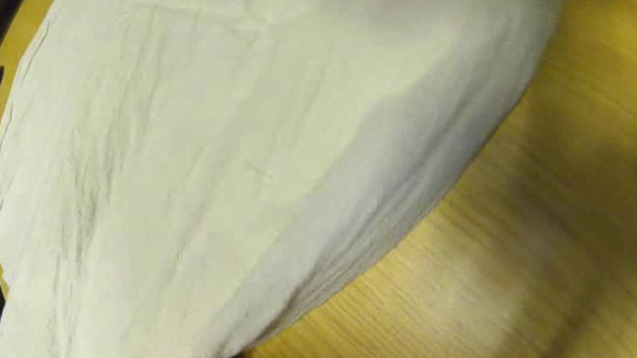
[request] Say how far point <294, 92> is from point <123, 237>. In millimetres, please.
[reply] about 112 mm
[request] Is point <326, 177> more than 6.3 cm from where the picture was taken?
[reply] yes
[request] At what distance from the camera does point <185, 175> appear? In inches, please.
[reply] about 5.9 in
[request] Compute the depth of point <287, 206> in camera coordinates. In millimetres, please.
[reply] about 125 mm
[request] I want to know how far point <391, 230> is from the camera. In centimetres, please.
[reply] about 11.6 cm
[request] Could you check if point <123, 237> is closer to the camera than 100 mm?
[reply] no
